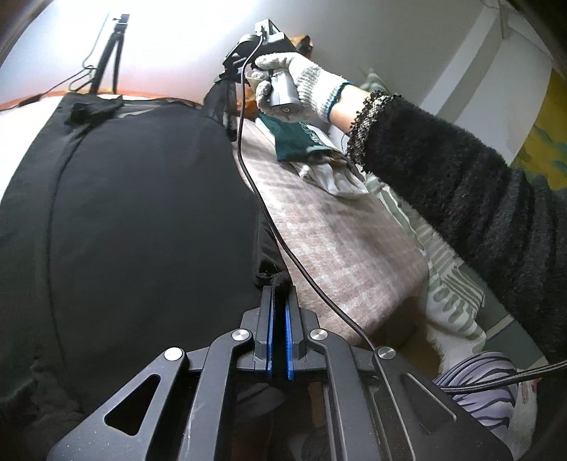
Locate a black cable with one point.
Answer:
(282, 242)

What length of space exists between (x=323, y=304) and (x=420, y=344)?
2.187ft

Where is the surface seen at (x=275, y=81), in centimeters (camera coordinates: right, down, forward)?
(-0.6, -20.4, 23.5)

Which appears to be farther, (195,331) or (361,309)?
(361,309)

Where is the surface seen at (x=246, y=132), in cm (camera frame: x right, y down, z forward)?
(-7.7, -23.8, 45.6)

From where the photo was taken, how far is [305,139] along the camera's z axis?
1.535ft

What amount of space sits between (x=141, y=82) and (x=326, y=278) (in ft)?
1.986

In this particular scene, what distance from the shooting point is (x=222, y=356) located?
0.066 meters

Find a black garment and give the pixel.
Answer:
[135, 220]

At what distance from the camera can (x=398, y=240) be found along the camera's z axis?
48.8 centimetres

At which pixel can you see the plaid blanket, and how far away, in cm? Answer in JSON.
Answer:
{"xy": [337, 241], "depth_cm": 30.9}

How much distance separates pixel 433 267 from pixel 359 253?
0.414 meters

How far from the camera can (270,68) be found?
23.1 centimetres

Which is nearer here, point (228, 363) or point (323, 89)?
point (228, 363)

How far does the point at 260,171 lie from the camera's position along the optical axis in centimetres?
34.3

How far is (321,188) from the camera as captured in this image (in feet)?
1.406

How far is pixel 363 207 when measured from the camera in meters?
0.495

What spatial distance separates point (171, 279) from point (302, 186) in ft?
0.967

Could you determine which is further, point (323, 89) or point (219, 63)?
point (219, 63)

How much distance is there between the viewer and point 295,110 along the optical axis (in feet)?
0.781
